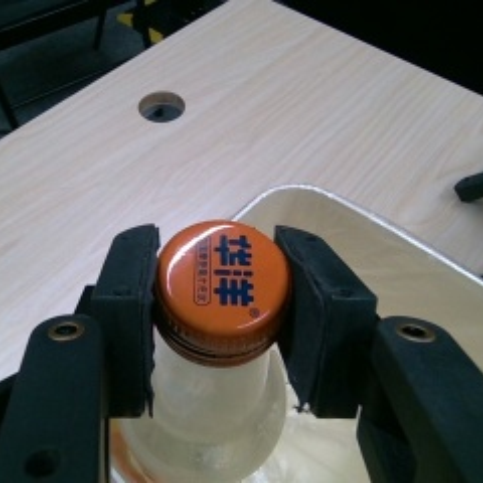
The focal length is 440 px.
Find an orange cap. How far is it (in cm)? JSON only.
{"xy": [222, 286], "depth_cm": 8.7}
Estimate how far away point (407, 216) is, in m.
0.383
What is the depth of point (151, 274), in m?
0.088
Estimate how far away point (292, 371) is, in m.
0.089
